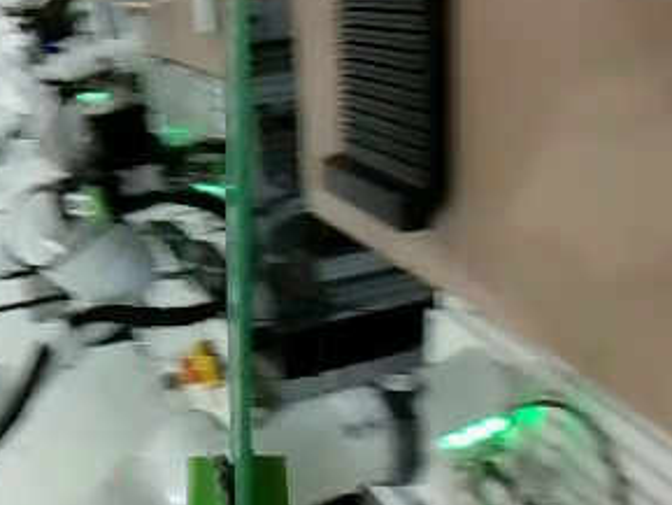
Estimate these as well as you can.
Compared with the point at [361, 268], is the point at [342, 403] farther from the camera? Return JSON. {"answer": false}
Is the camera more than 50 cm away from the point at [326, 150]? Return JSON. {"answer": true}
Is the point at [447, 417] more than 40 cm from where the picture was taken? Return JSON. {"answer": true}
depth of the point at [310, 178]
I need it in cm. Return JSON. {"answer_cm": 97.4}
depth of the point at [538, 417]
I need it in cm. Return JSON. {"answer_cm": 87.3}
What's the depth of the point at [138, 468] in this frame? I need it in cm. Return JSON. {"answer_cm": 83.5}
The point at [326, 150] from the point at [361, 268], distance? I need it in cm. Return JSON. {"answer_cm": 145.7}
